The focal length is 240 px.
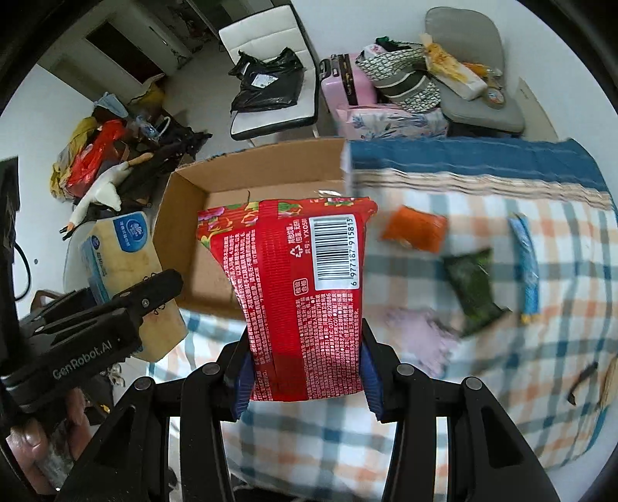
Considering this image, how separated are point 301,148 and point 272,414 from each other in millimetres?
418

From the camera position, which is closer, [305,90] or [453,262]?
[453,262]

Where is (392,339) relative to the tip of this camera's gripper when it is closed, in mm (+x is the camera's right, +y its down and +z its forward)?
(120, 72, 184)

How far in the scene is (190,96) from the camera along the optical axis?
2.08 meters

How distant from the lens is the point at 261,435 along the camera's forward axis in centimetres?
32.2

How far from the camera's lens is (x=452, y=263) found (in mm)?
303

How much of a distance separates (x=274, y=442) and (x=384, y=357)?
14.36 inches

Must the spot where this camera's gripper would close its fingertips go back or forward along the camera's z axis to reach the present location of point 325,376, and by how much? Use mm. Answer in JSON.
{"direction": "back", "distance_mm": 31}

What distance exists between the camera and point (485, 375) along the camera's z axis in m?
0.25

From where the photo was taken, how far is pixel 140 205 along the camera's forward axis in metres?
1.66

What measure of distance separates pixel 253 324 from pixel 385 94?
1078 mm

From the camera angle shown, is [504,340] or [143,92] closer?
[504,340]

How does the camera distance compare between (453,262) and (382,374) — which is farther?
(453,262)

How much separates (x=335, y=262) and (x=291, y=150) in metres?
0.29

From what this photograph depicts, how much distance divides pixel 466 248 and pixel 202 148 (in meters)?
2.02

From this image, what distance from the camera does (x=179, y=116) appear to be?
201.7 centimetres

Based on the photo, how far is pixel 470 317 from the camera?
0.867 feet

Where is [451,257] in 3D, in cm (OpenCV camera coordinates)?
(21.4, -0.8, 31.0)

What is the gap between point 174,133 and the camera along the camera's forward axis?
1.53 meters

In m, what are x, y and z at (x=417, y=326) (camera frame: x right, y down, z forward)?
(0.156, 0.090, 0.307)

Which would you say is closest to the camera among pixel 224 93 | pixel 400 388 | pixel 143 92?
pixel 400 388

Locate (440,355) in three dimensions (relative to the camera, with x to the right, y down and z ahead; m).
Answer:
(0.189, 0.132, 0.284)

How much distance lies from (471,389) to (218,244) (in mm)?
106

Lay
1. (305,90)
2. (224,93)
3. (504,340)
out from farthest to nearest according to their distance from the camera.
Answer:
(224,93)
(305,90)
(504,340)

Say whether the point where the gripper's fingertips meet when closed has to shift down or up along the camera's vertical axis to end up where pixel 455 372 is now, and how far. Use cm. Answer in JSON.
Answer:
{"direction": "down", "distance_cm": 12.2}

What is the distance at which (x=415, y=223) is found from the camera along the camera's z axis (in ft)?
1.01

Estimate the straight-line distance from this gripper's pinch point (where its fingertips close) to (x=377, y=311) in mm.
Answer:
227
